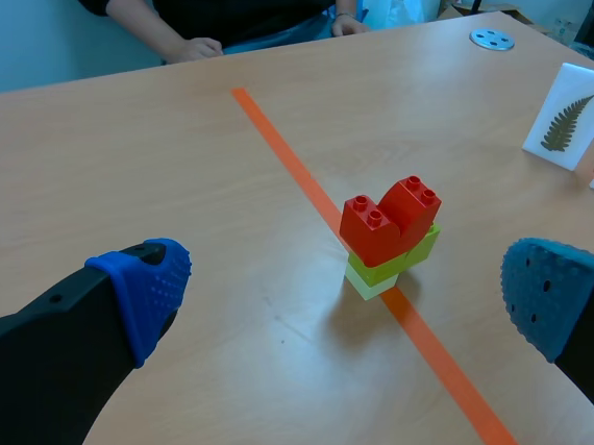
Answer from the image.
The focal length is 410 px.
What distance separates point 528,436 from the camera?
26.9 cm, roughly.
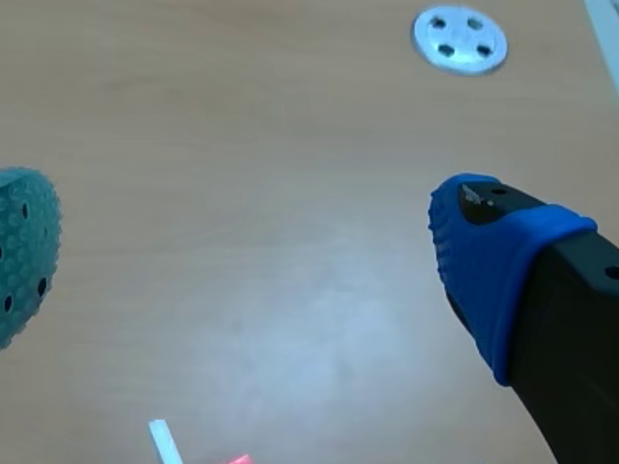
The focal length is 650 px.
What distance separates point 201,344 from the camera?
34.2 cm, roughly.
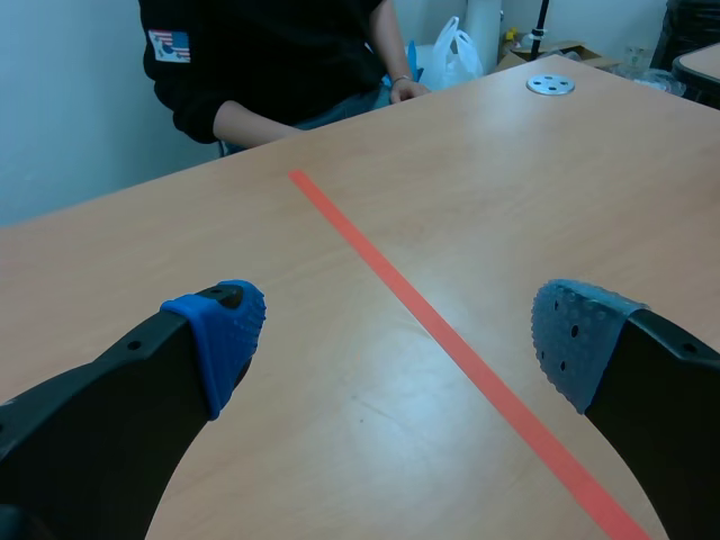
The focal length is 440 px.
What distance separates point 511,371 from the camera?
35.3 cm, roughly.
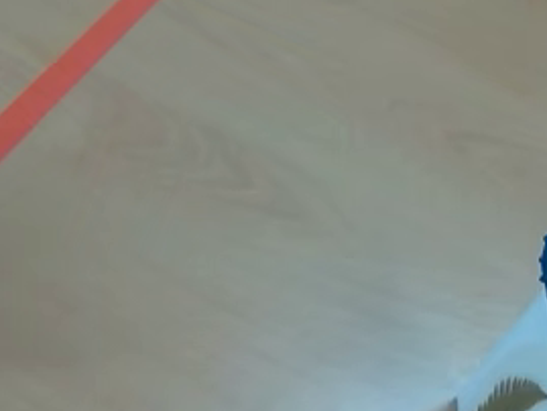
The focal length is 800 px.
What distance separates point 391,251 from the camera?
43.0 cm, roughly.
